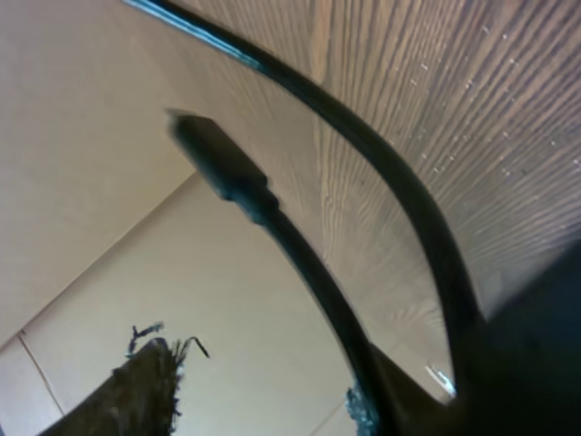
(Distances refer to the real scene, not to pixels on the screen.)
The direct distance between point (418,314) and point (23,160) works out to 62 cm.
Measured in 3D, the distance from point (172,296) to point (134,148) is 39 cm.
The distance from the camera to point (28,253) comes out to 73 cm.
Of point (28,391) and point (23,160), the lower depth value goes to point (23,160).
